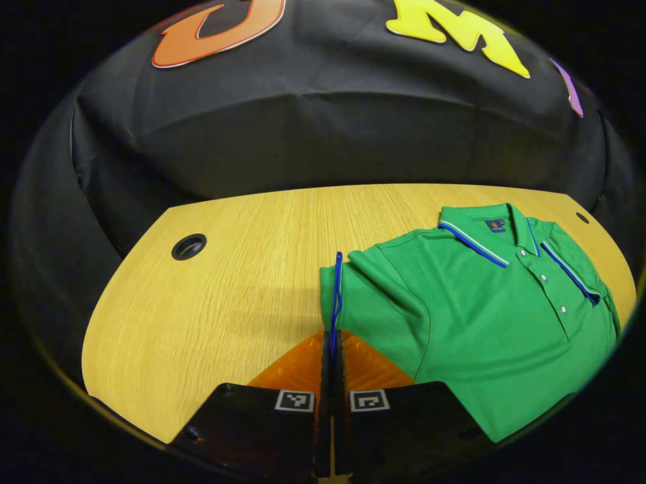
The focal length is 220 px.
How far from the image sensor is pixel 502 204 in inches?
9.86

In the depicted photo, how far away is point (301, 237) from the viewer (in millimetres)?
242

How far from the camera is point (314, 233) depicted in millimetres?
246

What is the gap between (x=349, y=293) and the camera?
6.74 inches

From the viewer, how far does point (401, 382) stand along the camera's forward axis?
0.238 ft

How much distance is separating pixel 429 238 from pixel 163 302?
295 millimetres

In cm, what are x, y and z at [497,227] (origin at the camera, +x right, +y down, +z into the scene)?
(23.6, -2.4, 22.1)

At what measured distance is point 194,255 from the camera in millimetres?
231

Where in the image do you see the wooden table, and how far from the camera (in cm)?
(224, 289), 18.4 cm

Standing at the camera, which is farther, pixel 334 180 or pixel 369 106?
pixel 334 180

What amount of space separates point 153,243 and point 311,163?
297mm

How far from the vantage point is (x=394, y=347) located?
4.95 inches

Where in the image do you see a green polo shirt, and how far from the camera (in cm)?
(486, 316), 12.4 cm

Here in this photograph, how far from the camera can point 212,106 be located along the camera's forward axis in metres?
0.238

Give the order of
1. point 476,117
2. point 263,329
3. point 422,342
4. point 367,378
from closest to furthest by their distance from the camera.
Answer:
point 367,378, point 422,342, point 263,329, point 476,117

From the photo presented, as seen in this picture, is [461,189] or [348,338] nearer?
[348,338]

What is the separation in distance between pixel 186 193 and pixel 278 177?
0.190 m

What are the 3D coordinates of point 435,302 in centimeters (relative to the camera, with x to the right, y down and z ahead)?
(8.8, 5.5, 14.8)

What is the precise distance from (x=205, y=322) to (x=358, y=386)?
13.9cm
